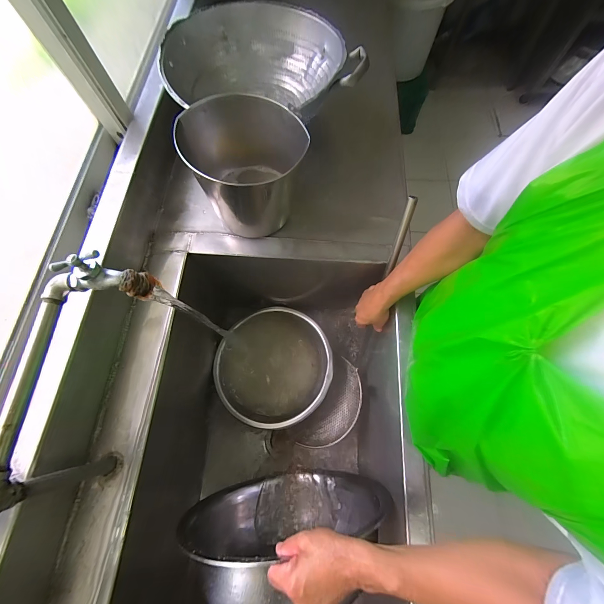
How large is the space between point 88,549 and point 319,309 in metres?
0.732

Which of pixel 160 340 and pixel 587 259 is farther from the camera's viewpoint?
pixel 160 340

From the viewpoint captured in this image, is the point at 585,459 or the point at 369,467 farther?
the point at 369,467

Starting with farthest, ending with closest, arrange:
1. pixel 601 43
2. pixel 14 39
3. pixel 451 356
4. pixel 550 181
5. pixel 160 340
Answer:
pixel 601 43 > pixel 14 39 > pixel 160 340 > pixel 451 356 > pixel 550 181

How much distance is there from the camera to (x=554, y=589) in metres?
0.259

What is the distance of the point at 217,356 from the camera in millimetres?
844

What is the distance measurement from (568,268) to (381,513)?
66.3cm

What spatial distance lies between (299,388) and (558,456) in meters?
0.708

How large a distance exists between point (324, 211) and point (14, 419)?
28.50 inches

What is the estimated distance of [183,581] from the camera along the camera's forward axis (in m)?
0.628

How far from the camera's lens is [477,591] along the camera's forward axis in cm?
29.5

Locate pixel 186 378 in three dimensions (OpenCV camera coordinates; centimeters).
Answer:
(-32.9, 22.0, 78.4)

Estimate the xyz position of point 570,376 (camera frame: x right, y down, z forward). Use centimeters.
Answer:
(17.9, 5.0, 18.2)

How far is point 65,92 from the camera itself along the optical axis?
0.733m

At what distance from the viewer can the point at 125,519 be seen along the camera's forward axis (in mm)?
447

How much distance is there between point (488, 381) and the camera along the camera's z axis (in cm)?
24.9

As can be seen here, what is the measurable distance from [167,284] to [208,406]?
40.2 centimetres

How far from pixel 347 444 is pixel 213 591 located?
1.598ft

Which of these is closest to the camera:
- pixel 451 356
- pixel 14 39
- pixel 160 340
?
pixel 451 356

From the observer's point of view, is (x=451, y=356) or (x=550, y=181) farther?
(x=451, y=356)

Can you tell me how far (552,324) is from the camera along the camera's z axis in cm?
19.2

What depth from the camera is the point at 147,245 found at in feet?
1.973

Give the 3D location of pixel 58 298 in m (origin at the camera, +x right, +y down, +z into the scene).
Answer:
(-0.319, -0.004, 0.360)
